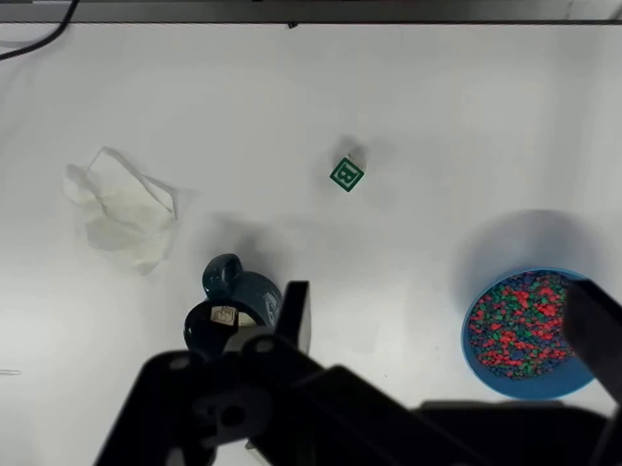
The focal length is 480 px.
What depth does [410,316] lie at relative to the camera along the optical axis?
2.033 feet

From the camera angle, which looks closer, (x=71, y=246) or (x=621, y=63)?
(x=621, y=63)

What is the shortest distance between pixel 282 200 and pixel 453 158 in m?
0.214

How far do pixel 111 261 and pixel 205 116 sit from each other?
0.248 m

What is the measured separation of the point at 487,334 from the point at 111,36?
57.0 centimetres

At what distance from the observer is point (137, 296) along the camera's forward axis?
686 millimetres

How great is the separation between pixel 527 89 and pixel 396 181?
6.87 inches

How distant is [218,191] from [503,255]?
36.5 centimetres

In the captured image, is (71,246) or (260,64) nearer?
(260,64)

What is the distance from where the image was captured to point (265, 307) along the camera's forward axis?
588 mm

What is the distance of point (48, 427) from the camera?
2.647ft

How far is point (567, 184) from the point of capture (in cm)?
52.6

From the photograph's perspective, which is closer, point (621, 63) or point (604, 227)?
point (621, 63)

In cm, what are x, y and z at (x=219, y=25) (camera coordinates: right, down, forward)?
(-10.0, -23.2, 54.1)

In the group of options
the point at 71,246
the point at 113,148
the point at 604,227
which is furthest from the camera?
the point at 71,246

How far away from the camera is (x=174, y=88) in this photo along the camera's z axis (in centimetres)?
57.5

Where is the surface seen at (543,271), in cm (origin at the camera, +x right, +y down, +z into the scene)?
(27.1, 4.5, 53.3)

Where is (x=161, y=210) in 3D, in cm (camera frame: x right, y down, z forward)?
(-19.2, -3.0, 63.1)

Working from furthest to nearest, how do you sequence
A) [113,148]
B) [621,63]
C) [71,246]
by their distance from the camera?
[71,246] → [113,148] → [621,63]

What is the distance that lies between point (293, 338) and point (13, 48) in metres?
0.629

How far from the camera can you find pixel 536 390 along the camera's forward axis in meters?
0.564

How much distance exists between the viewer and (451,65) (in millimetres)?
508

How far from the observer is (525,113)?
51.0 centimetres
